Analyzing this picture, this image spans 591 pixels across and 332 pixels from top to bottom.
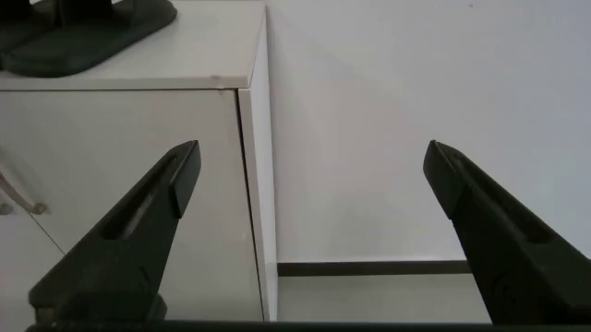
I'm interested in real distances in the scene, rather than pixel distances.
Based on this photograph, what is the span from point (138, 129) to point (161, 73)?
6.5 cm

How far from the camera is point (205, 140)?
0.994 ft

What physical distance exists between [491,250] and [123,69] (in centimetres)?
31.1

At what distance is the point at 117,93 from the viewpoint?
0.273m

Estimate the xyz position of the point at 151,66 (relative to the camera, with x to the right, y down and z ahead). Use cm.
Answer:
(-13.4, -9.3, 28.3)

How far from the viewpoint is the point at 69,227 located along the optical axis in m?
0.401

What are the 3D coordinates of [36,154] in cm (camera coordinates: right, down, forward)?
(-27.6, -1.2, 32.0)

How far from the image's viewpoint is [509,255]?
7.5cm

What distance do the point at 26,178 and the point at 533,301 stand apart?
45.4cm

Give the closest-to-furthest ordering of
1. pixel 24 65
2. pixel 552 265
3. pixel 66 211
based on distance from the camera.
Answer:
pixel 552 265
pixel 24 65
pixel 66 211

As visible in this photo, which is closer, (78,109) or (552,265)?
(552,265)

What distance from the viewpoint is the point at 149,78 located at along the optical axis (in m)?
0.265

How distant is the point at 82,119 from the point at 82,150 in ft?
0.141

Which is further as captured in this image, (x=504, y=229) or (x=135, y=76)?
(x=135, y=76)

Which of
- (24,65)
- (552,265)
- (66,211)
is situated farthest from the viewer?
(66,211)

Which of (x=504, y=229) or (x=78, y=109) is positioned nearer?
(x=504, y=229)

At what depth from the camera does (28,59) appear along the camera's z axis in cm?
25.8

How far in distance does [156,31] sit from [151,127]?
0.452ft

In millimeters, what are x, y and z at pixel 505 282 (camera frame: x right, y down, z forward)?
(54, 30, 77)

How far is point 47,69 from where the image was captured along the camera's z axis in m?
0.257

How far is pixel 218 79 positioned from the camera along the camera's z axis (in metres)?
0.265

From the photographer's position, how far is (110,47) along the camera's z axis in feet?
0.973
